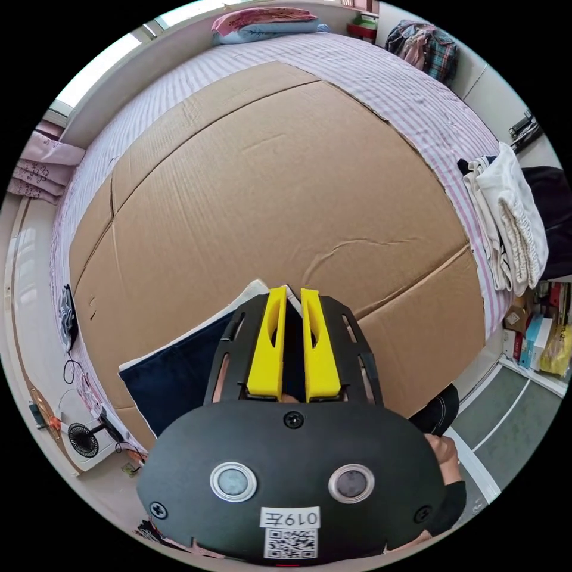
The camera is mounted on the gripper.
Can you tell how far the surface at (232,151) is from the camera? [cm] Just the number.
32.4
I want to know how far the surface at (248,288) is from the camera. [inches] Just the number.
12.0
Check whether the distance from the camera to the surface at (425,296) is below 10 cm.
Nope
